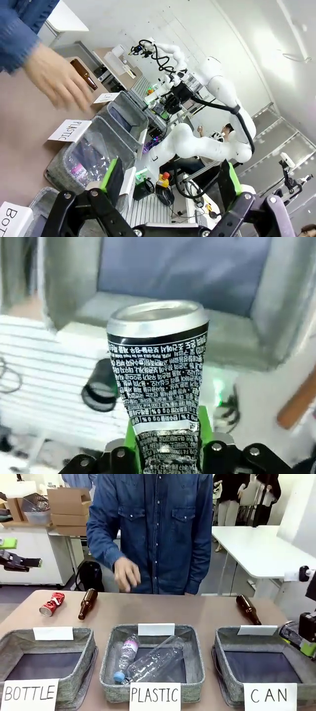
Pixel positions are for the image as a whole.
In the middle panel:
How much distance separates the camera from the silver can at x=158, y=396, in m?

0.110 m

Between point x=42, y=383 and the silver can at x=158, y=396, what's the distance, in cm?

59.4 cm

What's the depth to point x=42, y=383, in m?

0.609 m

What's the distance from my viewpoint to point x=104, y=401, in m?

0.503 m

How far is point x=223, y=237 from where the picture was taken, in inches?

10.8 in

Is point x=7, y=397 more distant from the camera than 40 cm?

yes

